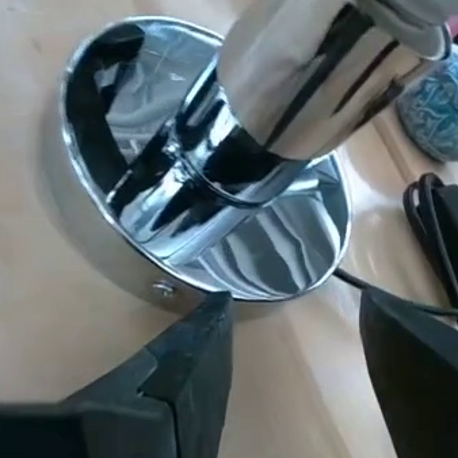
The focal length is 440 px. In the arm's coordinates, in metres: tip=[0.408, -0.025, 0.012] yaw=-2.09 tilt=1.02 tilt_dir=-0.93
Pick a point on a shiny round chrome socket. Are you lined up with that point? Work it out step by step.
Shiny round chrome socket: pixel (201, 201)
Where the gripper would land, going straight down: (246, 347)
Offset right in the image ≈ -0.031 m
Offset up in the image ≈ 0.024 m
Image right, in the arm's axes = (cos(yaw), sin(yaw)) = (cos(-2.09), sin(-2.09)) = (-0.496, -0.868)
Image up, in the arm's axes = (-sin(yaw), cos(yaw)) = (0.868, -0.496)
Move = offset right * image right + offset up * image up = -0.031 * (-0.496, -0.868) + 0.024 * (0.868, -0.496) = (0.036, 0.015) m
New position = tip + move = (0.408, -0.025) + (0.036, 0.015) = (0.444, -0.010) m
Distance to move = sqrt(0.036^2 + 0.015^2) = 0.039 m
Lined up (within 0.02 m)? 0.039 >= 0.02, so no
